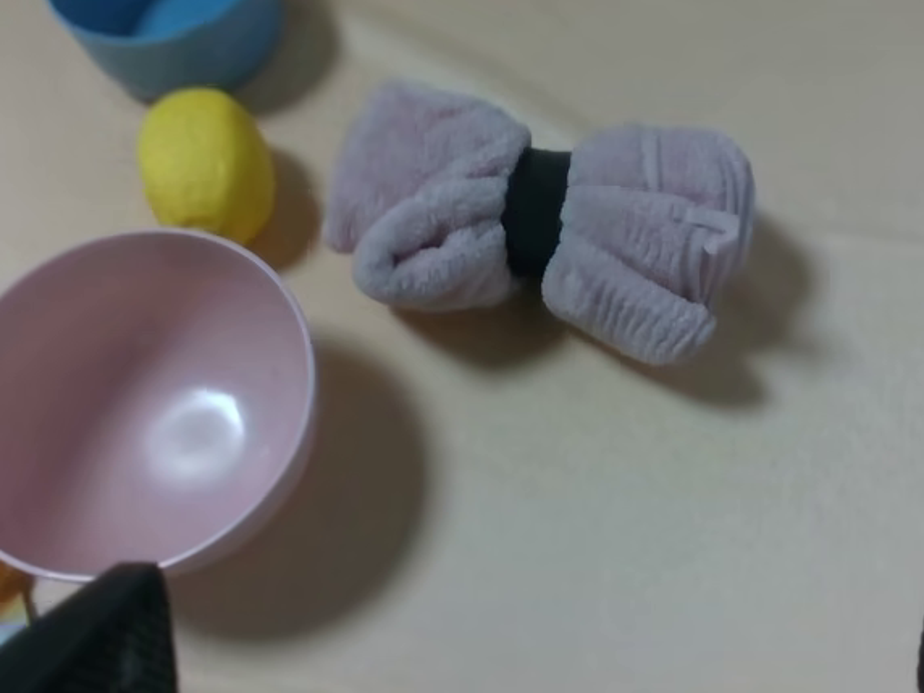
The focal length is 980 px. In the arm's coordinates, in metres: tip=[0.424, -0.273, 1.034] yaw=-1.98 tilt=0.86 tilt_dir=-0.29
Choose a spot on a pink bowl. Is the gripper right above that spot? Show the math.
Pink bowl: pixel (138, 403)
Spot straight below the gripper: below the picture
Offset right in the picture ~ -0.204 m
Offset up in the picture ~ 0.164 m
Picture right, in the arm's axes = (cos(yaw), sin(yaw)) = (cos(-1.98), sin(-1.98)) = (-0.398, -0.917)
Picture up, in the arm's axes = (-sin(yaw), cos(yaw)) = (0.917, -0.398)
Move = offset right * picture right + offset up * picture up = -0.204 * (-0.398, -0.917) + 0.164 * (0.917, -0.398) = (0.232, 0.122) m
Target = tip + move = (0.424, -0.273) + (0.232, 0.122) = (0.656, -0.151) m
Length of the move = sqrt(0.232**2 + 0.122**2) = 0.262 m
Lined up (within 0.02 m)? 0.262 >= 0.02, so no
